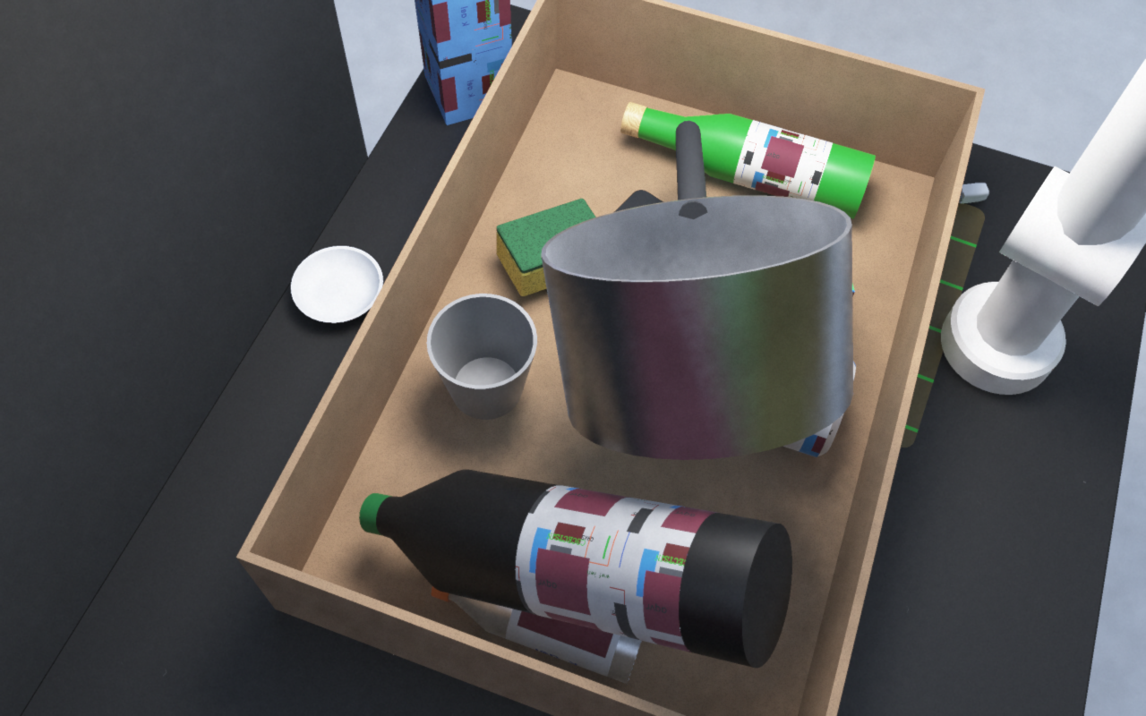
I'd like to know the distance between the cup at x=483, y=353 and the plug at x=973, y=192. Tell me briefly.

486 millimetres

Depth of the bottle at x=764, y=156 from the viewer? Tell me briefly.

I'd say 982 millimetres.

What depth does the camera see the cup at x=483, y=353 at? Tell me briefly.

It's 926 millimetres away.

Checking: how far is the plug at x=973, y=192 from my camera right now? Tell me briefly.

1021 millimetres, roughly.

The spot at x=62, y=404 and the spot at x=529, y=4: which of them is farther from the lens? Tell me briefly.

The spot at x=529, y=4 is more distant.

